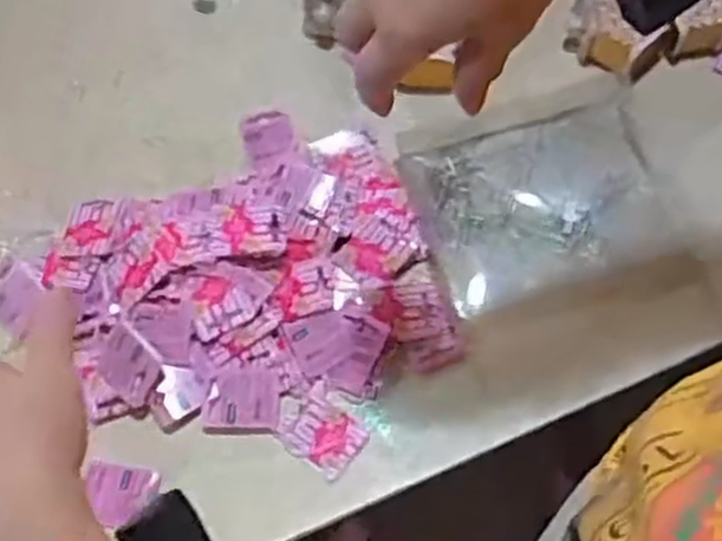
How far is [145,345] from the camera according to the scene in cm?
67.8

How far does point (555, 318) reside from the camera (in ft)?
2.310

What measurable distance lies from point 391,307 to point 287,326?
8.4 centimetres

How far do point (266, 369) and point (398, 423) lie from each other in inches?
4.43

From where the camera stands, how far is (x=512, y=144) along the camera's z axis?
0.755 meters

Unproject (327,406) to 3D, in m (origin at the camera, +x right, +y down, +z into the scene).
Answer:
(-0.026, 0.107, 0.682)

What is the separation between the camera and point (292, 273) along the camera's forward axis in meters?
0.704

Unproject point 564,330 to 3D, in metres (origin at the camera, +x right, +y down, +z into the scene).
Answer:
(0.166, 0.049, 0.703)

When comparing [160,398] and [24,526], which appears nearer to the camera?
[24,526]

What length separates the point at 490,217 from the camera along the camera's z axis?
0.732m

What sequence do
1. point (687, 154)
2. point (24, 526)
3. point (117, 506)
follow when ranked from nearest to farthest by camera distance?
point (24, 526)
point (117, 506)
point (687, 154)

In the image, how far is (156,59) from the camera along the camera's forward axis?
2.641 feet

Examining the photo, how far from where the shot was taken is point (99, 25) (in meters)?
0.812

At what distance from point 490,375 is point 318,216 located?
19.1cm

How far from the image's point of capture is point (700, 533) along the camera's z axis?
0.978 ft

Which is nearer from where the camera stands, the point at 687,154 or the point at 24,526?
the point at 24,526

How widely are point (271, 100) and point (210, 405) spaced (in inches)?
11.68

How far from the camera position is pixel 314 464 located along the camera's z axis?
0.670 m

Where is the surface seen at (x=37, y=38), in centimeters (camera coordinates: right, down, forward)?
(-29.8, -21.4, 81.2)

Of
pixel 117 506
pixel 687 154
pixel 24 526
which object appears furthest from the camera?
pixel 687 154

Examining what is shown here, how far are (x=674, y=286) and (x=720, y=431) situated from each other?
1.089 ft

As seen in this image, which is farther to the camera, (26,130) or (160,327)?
(26,130)

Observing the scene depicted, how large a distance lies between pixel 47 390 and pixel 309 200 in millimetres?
373
